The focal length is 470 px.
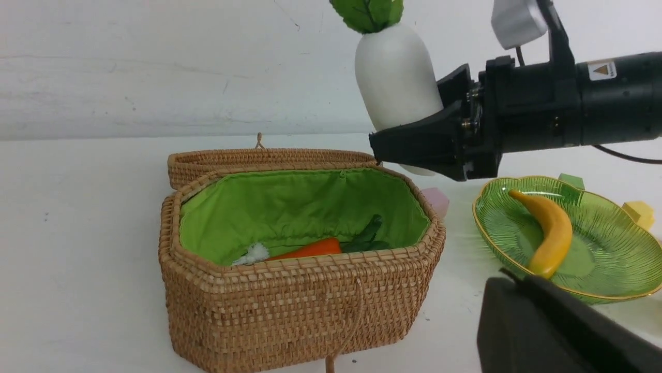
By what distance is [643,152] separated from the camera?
101.2 centimetres

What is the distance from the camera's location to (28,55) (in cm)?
64.2

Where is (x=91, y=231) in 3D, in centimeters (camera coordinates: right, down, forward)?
(-29.2, 4.8, 56.4)

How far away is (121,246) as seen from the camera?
1.811 feet

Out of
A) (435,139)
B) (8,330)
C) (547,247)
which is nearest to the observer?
(435,139)

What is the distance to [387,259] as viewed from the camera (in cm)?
41.0

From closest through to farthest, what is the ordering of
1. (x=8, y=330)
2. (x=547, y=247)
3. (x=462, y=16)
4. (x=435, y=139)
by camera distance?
(x=435, y=139) < (x=8, y=330) < (x=547, y=247) < (x=462, y=16)

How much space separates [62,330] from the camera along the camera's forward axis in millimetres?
449

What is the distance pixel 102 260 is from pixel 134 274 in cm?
4.3

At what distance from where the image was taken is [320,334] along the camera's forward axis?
0.43m

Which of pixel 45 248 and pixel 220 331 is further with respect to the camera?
pixel 45 248

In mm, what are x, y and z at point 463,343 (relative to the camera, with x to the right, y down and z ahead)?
(140, 165, 510)

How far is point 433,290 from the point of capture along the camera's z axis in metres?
0.57

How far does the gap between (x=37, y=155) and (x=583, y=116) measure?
0.70 meters

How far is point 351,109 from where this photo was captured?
85.4 centimetres

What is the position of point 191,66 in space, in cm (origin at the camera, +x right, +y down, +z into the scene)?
(-22.1, -19.4, 72.0)

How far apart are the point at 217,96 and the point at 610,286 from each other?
2.055 ft

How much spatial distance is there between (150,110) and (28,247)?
29.4cm

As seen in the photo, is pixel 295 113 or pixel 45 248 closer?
pixel 45 248

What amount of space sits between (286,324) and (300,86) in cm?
49.3

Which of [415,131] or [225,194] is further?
[225,194]

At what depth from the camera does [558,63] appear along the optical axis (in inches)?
12.38

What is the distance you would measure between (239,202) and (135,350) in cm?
17.2
